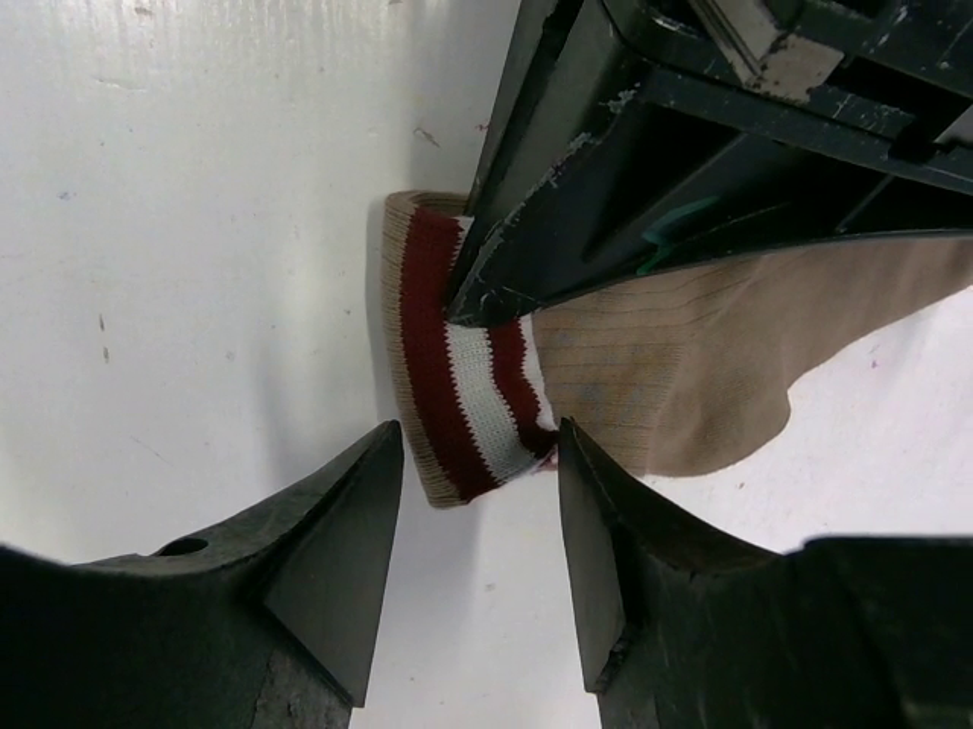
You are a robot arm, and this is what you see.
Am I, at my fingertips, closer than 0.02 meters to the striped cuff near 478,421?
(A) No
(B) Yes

B

